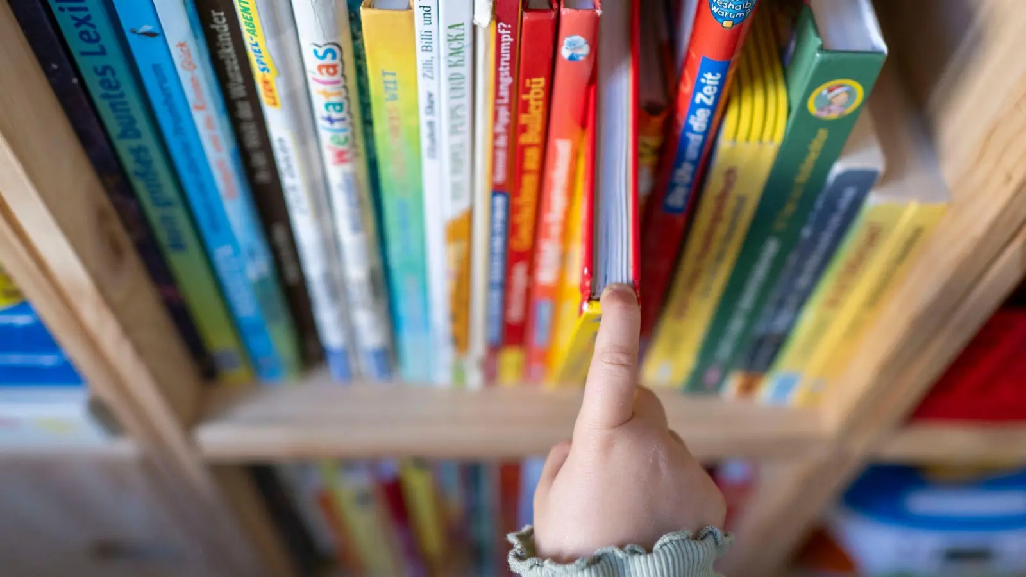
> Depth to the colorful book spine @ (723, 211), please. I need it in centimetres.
Roughly 52.5 cm.
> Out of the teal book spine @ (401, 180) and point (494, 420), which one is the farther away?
Point (494, 420).
